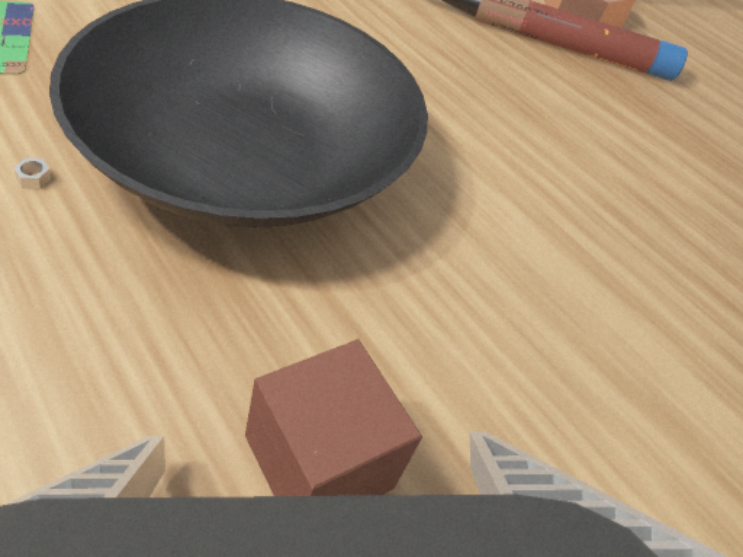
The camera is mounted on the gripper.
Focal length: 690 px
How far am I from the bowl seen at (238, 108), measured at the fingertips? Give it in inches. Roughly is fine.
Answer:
6 in.
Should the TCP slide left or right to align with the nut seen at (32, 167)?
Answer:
Left.
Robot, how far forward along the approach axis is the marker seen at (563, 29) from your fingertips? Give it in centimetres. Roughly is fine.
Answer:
19 cm.
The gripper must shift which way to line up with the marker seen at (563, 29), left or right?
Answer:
Right.
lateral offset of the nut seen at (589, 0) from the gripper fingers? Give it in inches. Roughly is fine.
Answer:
5 in to the right.
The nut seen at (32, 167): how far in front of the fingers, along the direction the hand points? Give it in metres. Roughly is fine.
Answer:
0.07 m.
